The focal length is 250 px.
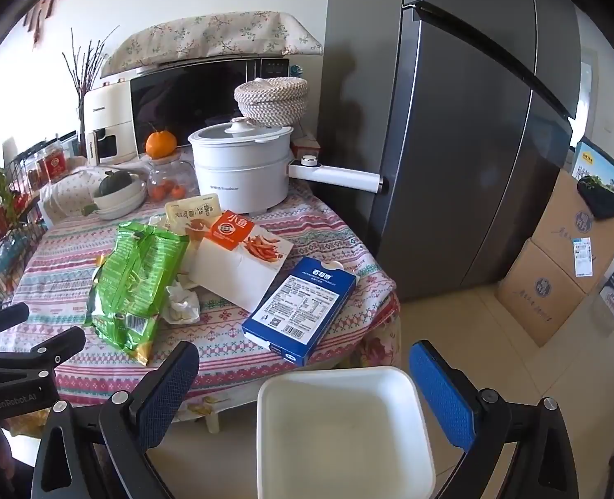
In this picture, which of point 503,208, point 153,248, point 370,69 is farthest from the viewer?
point 503,208

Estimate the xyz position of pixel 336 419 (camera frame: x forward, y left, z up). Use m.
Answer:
(0.378, -0.055, -0.303)

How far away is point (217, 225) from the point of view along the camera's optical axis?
1.219 feet

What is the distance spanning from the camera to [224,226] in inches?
14.76

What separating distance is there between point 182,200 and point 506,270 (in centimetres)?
119.9

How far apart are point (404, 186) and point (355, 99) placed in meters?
0.307

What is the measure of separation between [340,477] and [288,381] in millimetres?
212

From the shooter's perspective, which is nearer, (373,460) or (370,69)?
(373,460)

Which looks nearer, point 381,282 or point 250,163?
point 381,282

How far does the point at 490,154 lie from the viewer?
1.581ft

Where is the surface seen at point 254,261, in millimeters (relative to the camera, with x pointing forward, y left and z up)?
(351, 74, -17)

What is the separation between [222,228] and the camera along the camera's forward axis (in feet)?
1.213

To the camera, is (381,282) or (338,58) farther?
(338,58)

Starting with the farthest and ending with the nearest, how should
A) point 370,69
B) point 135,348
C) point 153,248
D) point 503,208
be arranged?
point 503,208
point 370,69
point 153,248
point 135,348

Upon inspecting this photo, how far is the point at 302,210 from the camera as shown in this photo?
1.867ft

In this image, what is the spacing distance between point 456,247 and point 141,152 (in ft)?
3.151

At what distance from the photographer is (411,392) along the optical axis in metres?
0.300

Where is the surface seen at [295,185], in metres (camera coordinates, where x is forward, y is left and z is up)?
(0.696, 0.033, 0.179)

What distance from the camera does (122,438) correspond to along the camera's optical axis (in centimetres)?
4.1

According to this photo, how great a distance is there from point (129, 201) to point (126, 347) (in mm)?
434

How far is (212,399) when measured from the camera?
0.968ft

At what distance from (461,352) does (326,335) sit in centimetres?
58.2

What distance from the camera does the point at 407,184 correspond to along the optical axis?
490 millimetres
